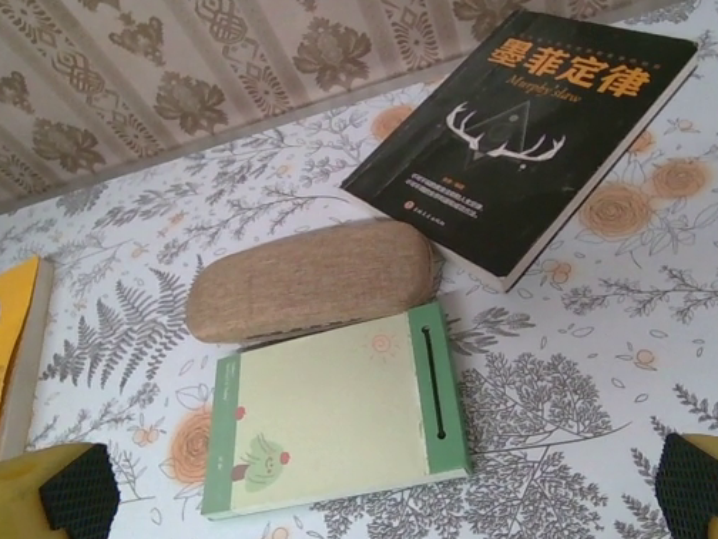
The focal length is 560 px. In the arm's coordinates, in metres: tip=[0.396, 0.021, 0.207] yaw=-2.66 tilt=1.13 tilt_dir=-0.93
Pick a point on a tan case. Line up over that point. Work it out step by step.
Tan case: at (348, 274)
Where the gripper would land: below the image
Gap right in the image ≈ -0.069 m
Gap up in the image ≈ 0.159 m
Image right, in the arm's axes = (cos(yaw), sin(yaw)) = (cos(-2.66), sin(-2.66)) = (-0.886, -0.463)
Image up, in the arm's axes = (-sin(yaw), cos(yaw)) = (0.463, -0.886)
Move = gap right * image right + gap up * image up = -0.069 * (-0.886, -0.463) + 0.159 * (0.463, -0.886) = (0.135, -0.109) m
Goal = tip + move = (0.396, 0.021) + (0.135, -0.109) = (0.531, -0.088) m
Distance to move = sqrt(0.135^2 + (-0.109)^2) = 0.174 m
Lined up before the move (within 0.02 m)? 0.174 >= 0.02, so no
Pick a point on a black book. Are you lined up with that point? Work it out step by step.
Black book: at (490, 167)
Where the gripper would land: below the image
Gap right in the image ≈ 0.020 m
Gap up in the image ≈ 0.234 m
Image right, in the arm's axes = (cos(yaw), sin(yaw)) = (cos(-2.66), sin(-2.66)) = (-0.886, -0.463)
Image up, in the arm's axes = (-sin(yaw), cos(yaw)) = (0.463, -0.886)
Move = gap right * image right + gap up * image up = 0.020 * (-0.886, -0.463) + 0.234 * (0.463, -0.886) = (0.091, -0.217) m
Goal = tip + move = (0.396, 0.021) + (0.091, -0.217) = (0.487, -0.196) m
Distance to move = sqrt(0.091^2 + (-0.217)^2) = 0.235 m
Lined up (within 0.02 m)? 0.235 >= 0.02, so no
